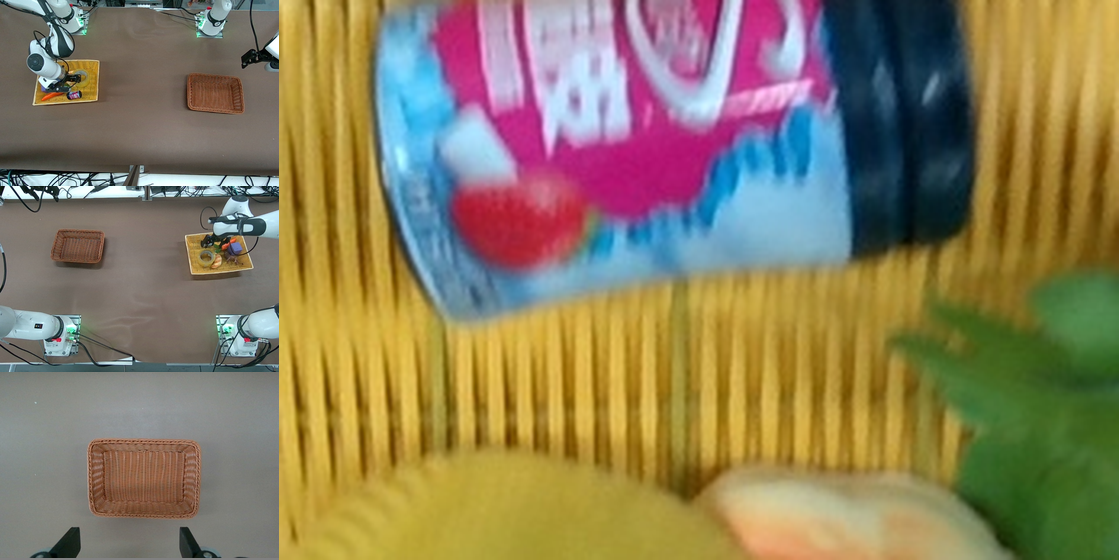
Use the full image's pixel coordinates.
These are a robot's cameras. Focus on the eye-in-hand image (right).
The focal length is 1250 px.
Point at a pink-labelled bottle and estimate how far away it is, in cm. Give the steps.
Pixel: (679, 130)
Opposite edges: (383, 172), (967, 75)
Apparent span = √((967 − 383)² + (172 − 75)²) = 592 px
Physical span ≈ 7.8 cm
Distance = focal length × physical span / apparent span = 1250 × 7.8 / 592 = 16.5 cm
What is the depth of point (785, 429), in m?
0.229
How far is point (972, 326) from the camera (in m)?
0.204
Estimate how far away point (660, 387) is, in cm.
22.6
